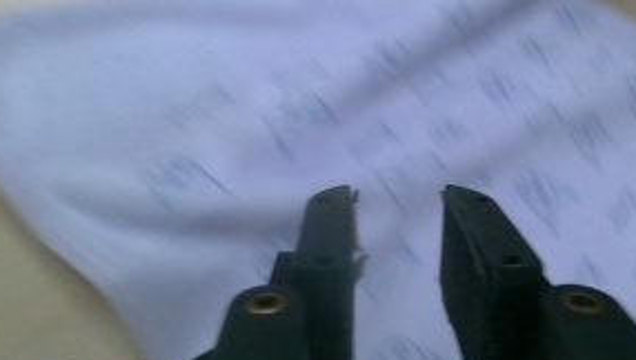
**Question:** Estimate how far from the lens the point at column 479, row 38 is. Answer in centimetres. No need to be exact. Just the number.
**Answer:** 28

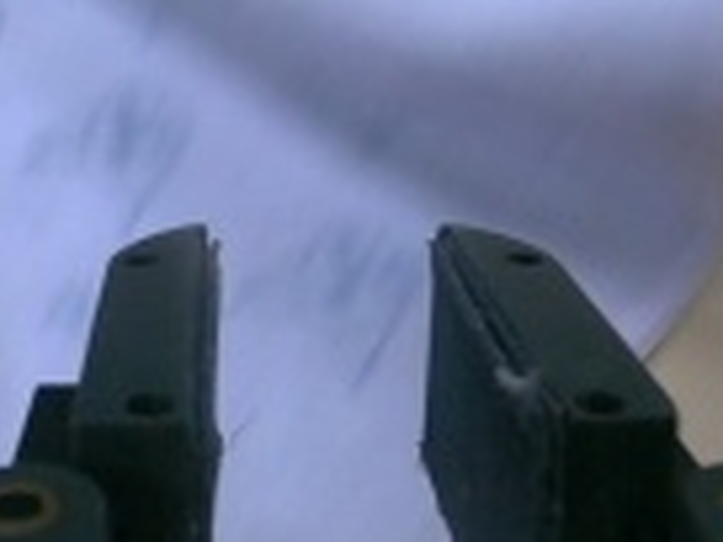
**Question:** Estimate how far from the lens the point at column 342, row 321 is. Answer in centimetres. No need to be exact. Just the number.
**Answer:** 20

